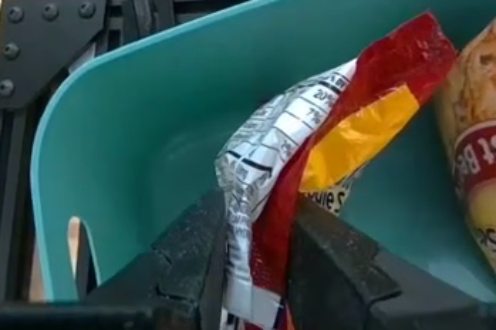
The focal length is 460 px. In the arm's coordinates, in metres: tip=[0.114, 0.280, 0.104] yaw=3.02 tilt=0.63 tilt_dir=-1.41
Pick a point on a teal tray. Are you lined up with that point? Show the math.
Teal tray: pixel (155, 137)
Going straight down, the gripper lands at: (251, 207)
Offset right in the picture ~ -0.052 m
Offset up in the picture ~ 0.039 m
Picture right, in the arm's axes = (cos(yaw), sin(yaw)) = (cos(3.02), sin(3.02)) = (-0.993, 0.121)
Picture up, in the arm's axes = (-sin(yaw), cos(yaw)) = (-0.121, -0.993)
Move = offset right * picture right + offset up * picture up = -0.052 * (-0.993, 0.121) + 0.039 * (-0.121, -0.993) = (0.047, -0.045) m
Goal = tip + move = (0.114, 0.280) + (0.047, -0.045) = (0.161, 0.235) m
Distance to move = sqrt(0.047**2 + (-0.045)**2) = 0.065 m
Lined up (within 0.02 m)? 0.065 >= 0.02, so no
